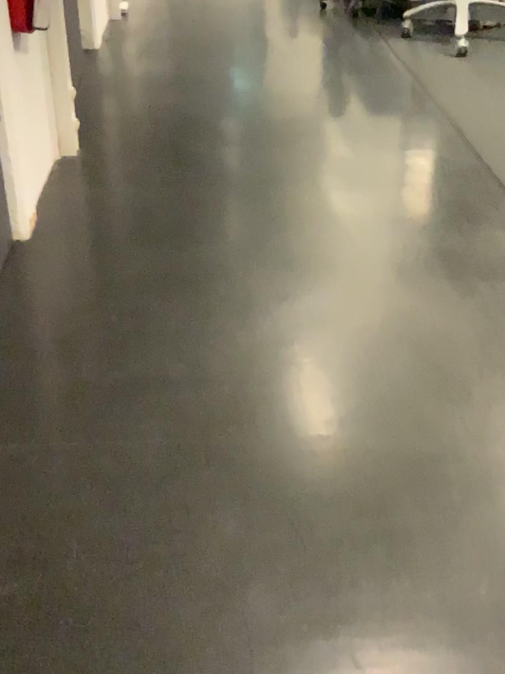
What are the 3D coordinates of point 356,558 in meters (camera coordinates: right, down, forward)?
(0.23, 0.49, 2.08)

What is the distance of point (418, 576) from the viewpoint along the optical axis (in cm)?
202

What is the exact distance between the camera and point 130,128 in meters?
4.97

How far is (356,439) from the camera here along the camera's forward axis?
2481 mm

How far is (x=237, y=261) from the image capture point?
3.47 meters

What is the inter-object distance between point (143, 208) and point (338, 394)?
1617mm

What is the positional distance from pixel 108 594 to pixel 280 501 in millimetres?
483

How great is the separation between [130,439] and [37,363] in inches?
19.4

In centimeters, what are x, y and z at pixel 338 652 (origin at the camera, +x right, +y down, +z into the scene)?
(17, 62, 184)

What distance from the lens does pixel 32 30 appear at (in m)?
3.93

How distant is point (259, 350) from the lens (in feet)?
9.52

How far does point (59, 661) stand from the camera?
183cm

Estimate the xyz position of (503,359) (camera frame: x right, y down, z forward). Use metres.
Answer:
(0.76, 0.07, 2.83)

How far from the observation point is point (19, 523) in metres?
2.19

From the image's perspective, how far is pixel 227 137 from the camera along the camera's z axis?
4817 millimetres

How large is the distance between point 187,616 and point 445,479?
76 centimetres
